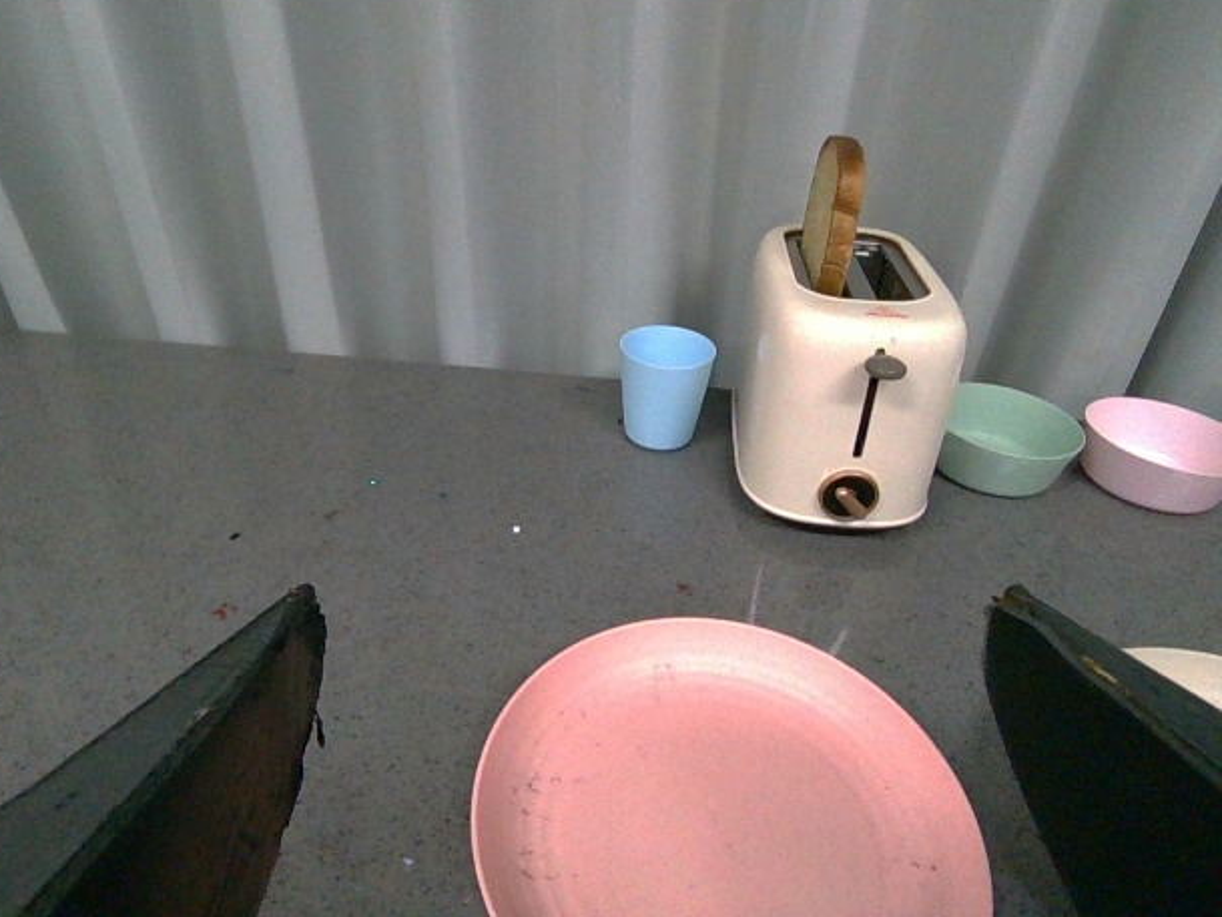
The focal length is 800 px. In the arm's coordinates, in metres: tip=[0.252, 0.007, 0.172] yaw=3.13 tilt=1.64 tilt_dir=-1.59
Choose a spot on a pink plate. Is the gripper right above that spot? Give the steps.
Pink plate: at (731, 785)
Going straight down, the gripper lands: below the picture
Error right in the picture: about 0.074 m
Error up in the picture: about 0.199 m
Picture right, in the arm's axes = (cos(yaw), sin(yaw)) = (cos(3.13), sin(3.13)) = (-1.000, 0.012)
Picture up, in the arm's axes = (-sin(yaw), cos(yaw)) = (-0.012, -1.000)
Move = error right * picture right + error up * picture up = 0.074 * (-1.000, 0.012) + 0.199 * (-0.012, -1.000) = (-0.076, -0.198) m
Goal = tip + move = (0.252, 0.007) + (-0.076, -0.198) = (0.176, -0.191) m
Length of the move = sqrt((-0.076)^2 + (-0.198)^2) = 0.212 m
Lined up (within 0.02 m)? 0.212 >= 0.02, so no
